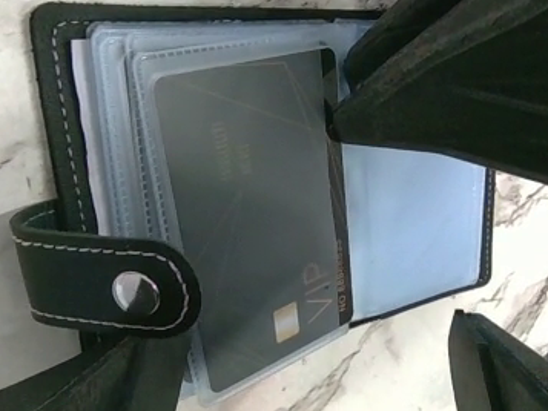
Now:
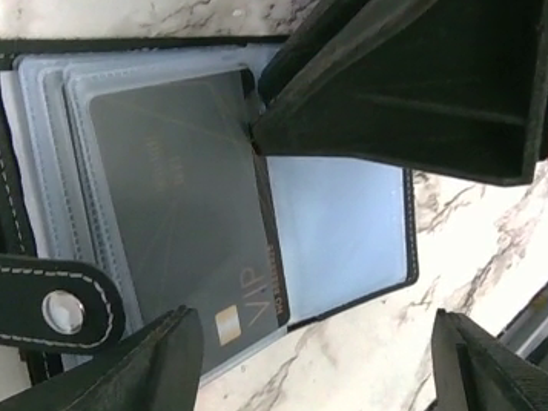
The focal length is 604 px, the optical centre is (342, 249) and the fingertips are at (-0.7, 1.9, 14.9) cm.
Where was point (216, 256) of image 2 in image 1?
[279, 251]
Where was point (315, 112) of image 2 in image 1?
[405, 103]
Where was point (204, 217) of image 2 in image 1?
[271, 209]
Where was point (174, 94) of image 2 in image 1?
[248, 75]
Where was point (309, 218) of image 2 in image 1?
[382, 213]
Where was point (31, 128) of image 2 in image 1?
[100, 102]
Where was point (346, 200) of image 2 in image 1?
[423, 195]
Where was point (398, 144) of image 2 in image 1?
[493, 144]
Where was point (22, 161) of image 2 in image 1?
[89, 138]
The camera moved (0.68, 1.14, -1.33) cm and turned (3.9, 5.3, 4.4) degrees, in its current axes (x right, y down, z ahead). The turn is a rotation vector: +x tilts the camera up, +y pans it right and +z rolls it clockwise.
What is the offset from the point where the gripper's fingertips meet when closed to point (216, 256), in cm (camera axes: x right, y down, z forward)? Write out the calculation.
In image 1: (279, 251)
Lens distortion: small
With the camera's turn undone = (279, 251) rotated by (-3.9, -5.3, -4.4) degrees = (224, 300)
Shift in y = 300 − 256 = 44 px
Pixels from centre = 300 − 249 = 51 px
Depth = (focal length × move down − pixels from centre × move ahead) / shift = (604 × 1.14 − 51 × (-1.33)) / 44 = (688.56 − (-67.83)) / 44 = 756.39 / 44 = 17.2 cm
Right of the camera = (x − centre x) × depth / focal length = (216 − 342) × 17.2 / 604 = -3.6 cm
Down from the camera = (y − centre y) × depth / focal length = (256 − 249) × 17.2 / 604 = 0.2 cm
Offset = (right, down, depth) − fingertips = (-3.6, 0.2, 17.2) − (-0.7, 1.9, 14.9) = (-2.9, -1.7, 2.3) cm
Between the fingers? no
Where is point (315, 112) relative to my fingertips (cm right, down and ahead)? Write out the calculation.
In image 1: (405, 103)
Lens distortion: small
With the camera's turn undone = (405, 103) rotated by (-3.9, -5.3, -4.4) degrees = (339, 144)
Shift in y = 144 − 112 = 32 px
Pixels from centre = 144 − 249 = -105 px
Depth = (focal length × move down − pixels from centre × move ahead) / shift = (604 × 1.14 − (-105) × (-1.33)) / 32 = (688.56 − 139.65) / 32 = 548.91 / 32 = 17.2 cm
Right of the camera = (x − centre x) × depth / focal length = (315 − 342) × 17.2 / 604 = -0.8 cm
Down from the camera = (y − centre y) × depth / focal length = (112 − 249) × 17.2 / 604 = -3.9 cm
Offset = (right, down, depth) − fingertips = (-0.8, -3.9, 17.2) − (-0.7, 1.9, 14.9) = (-0.1, -5.8, 2.3) cm
Between the fingers? no
